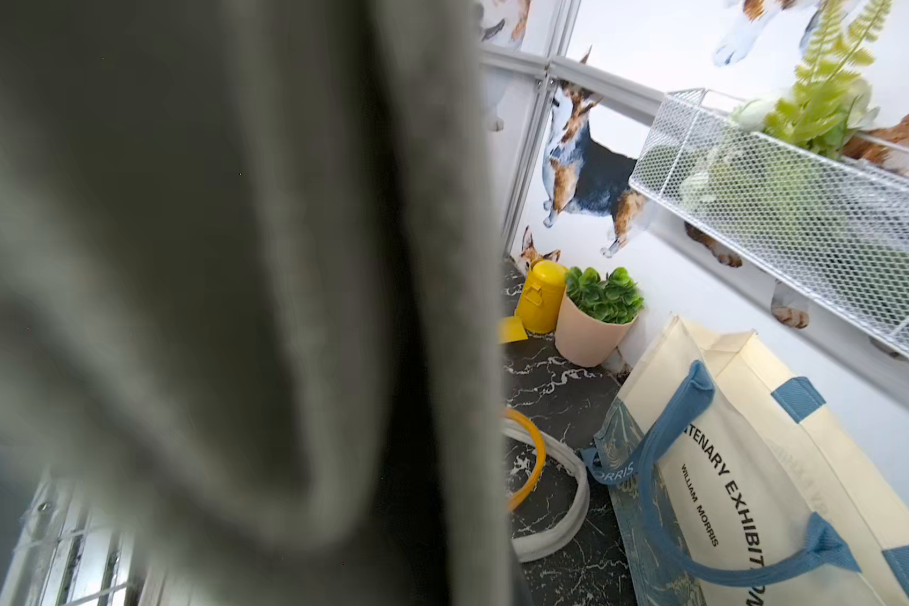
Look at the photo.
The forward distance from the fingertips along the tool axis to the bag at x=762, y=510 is 0.152m.
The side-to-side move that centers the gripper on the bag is 0.243m to the right.
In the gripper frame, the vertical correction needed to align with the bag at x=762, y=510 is 0.186m down.
